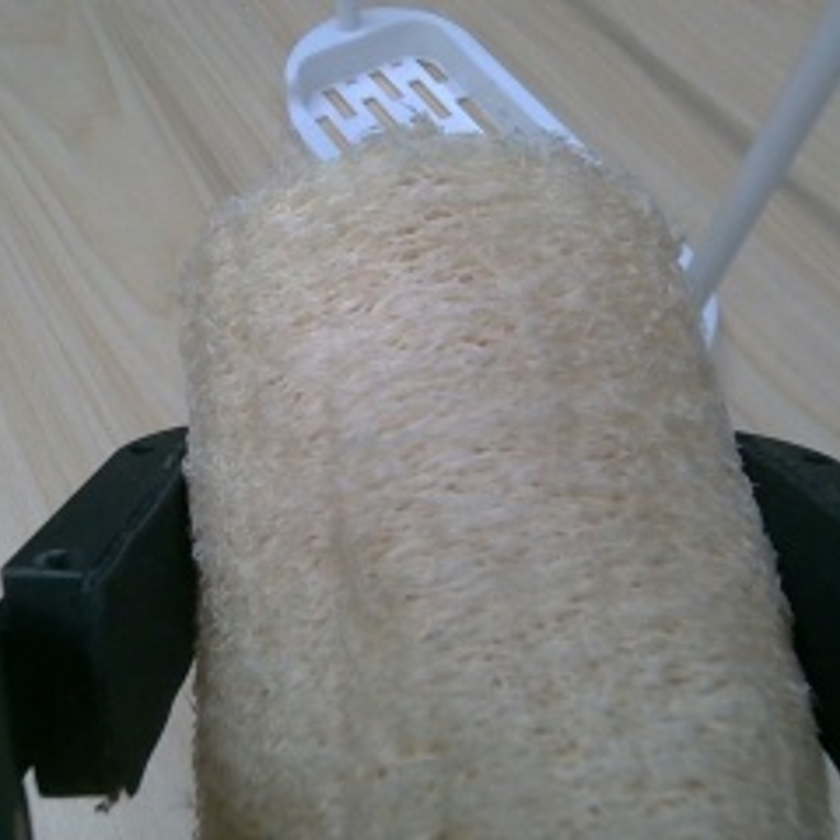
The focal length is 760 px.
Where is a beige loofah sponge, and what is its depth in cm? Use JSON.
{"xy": [474, 526], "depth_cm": 6.5}
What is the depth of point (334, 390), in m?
0.072
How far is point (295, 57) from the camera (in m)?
0.254
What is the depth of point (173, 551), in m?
0.081
